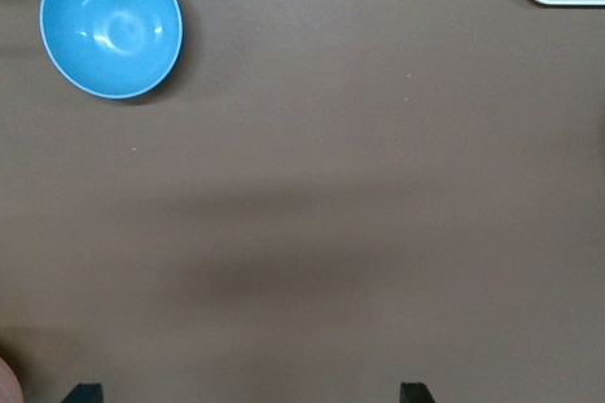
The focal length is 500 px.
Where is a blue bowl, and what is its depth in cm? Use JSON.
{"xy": [109, 11], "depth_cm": 50.2}
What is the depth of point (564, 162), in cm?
56.1
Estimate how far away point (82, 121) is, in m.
0.543
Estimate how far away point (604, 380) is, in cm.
63.2
